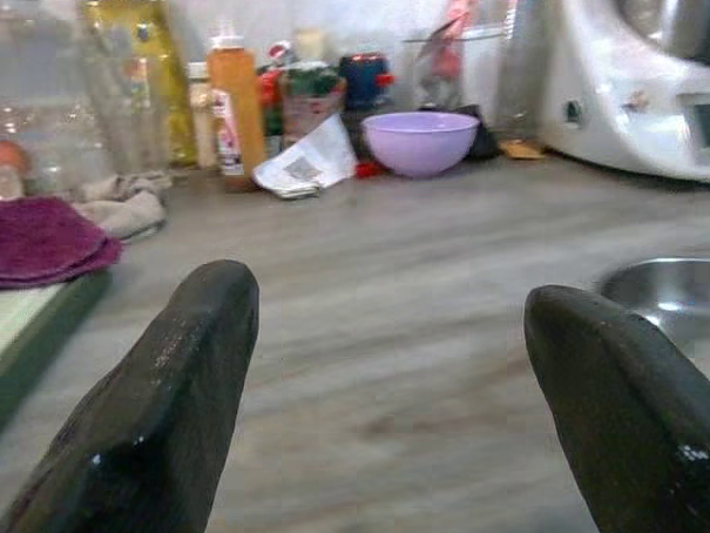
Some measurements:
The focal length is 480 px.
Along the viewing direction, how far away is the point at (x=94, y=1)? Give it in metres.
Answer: 0.558 metres.
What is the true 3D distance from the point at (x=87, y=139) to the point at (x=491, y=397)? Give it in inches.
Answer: 21.5 inches.
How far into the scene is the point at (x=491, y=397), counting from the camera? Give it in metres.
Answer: 0.236 metres.
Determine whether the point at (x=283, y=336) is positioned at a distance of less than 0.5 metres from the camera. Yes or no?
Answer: Yes.
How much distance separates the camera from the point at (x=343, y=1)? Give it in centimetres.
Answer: 66.2 centimetres.
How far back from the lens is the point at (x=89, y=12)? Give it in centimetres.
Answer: 56.6 centimetres.
